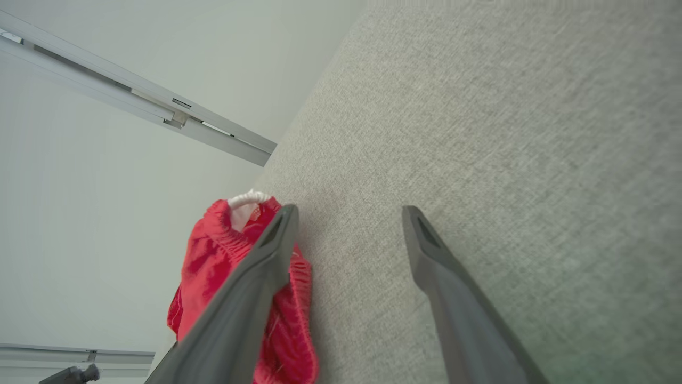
The distance from the camera to pixel x=233, y=288 is 6.9 cm.
Along the optical axis, pixel x=433, y=56 is offset behind pixel x=508, y=122 by 4.5 cm.
Pixel x=575, y=147 lies at roughly 8.2 cm from the camera.
